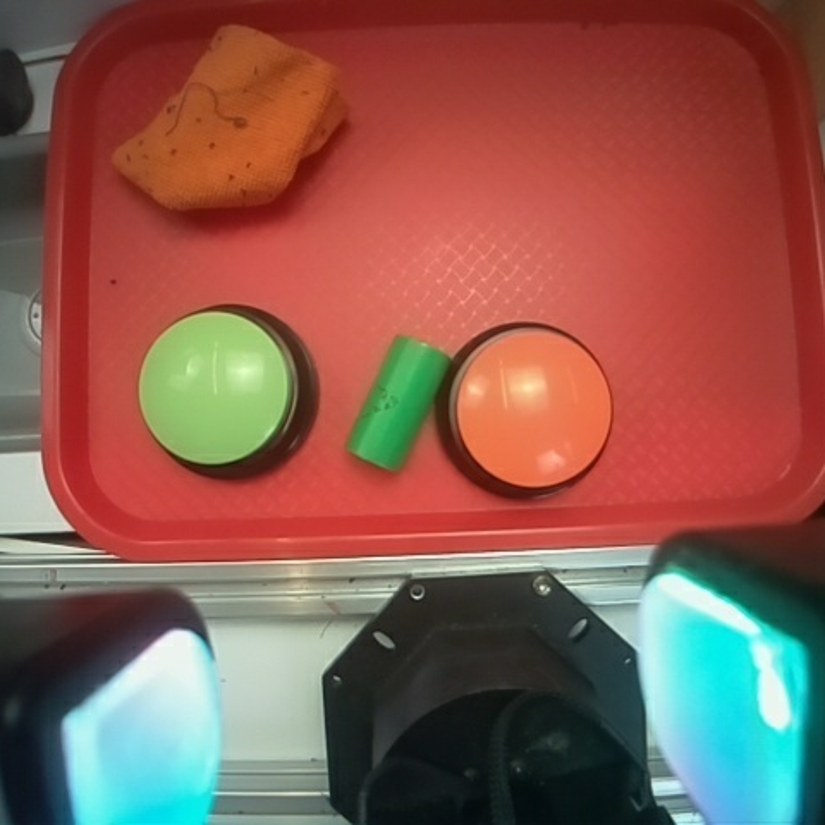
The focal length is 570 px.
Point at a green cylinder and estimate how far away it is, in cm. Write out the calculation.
Location: (396, 401)
Edges: (371, 463), (426, 344)
Apparent size = √((426 − 371)² + (463 − 344)²) = 131 px
Physical size ≈ 6.0 cm
Distance = focal length × physical size ÷ apparent size = 570 × 6.0 ÷ 131 = 26.1 cm
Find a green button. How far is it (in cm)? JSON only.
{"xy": [217, 387], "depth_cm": 25.3}
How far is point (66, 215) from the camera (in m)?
0.28
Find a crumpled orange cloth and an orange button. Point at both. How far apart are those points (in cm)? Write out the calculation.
Crumpled orange cloth: at (231, 119), depth ≈ 25.9 cm
Orange button: at (531, 408), depth ≈ 25.6 cm
Gap in the image plane ≈ 19.4 cm
Depth gap = 25.9 − 25.6 = 0.3 cm
Straight-line distance = √(gap in the image plane² + depth gap²) = √(19.4² + 0.3²) = 19.4 cm
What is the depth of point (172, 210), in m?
0.29
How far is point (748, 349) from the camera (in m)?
0.29
